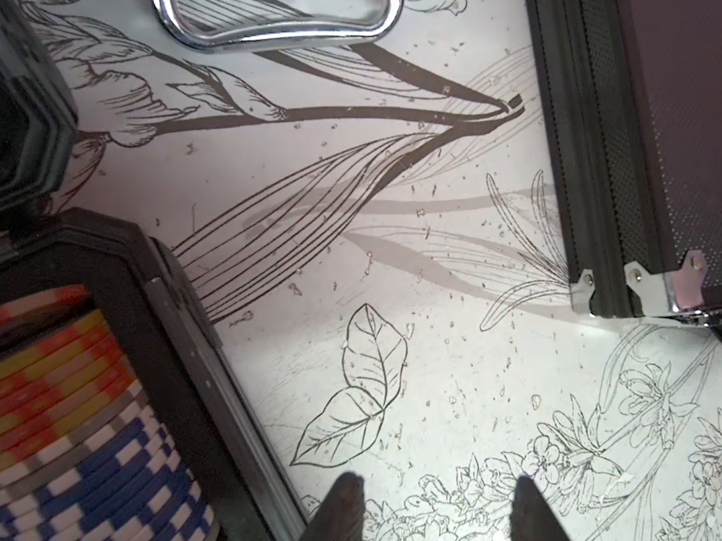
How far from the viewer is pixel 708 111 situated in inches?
6.73

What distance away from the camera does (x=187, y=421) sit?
0.460 ft

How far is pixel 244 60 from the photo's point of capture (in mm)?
205

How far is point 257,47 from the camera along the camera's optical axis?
20.2cm

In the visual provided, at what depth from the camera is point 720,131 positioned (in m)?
0.171

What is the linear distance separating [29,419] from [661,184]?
8.27 inches

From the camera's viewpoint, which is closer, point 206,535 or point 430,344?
point 206,535

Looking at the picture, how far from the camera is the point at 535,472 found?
0.207 metres

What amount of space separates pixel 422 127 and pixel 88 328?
15.1cm

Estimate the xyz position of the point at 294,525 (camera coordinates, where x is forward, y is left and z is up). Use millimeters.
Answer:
(145, 18, -71)

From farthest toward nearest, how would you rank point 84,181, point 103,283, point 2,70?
point 84,181, point 103,283, point 2,70

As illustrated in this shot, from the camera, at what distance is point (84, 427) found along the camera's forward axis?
12.4cm

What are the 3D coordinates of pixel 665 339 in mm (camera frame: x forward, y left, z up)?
(226, -168, -36)

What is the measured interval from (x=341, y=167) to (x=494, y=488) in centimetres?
15.3

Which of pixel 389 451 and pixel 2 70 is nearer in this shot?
pixel 2 70

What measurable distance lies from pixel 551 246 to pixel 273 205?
5.37 inches

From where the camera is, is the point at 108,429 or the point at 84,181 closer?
the point at 108,429

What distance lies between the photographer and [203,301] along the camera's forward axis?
0.193 m

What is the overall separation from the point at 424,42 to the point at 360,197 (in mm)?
84

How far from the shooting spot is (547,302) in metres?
0.217

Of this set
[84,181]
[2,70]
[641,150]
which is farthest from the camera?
[84,181]

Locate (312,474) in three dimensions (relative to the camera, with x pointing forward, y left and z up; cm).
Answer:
(19.3, 1.7, -7.6)

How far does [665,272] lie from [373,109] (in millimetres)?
144
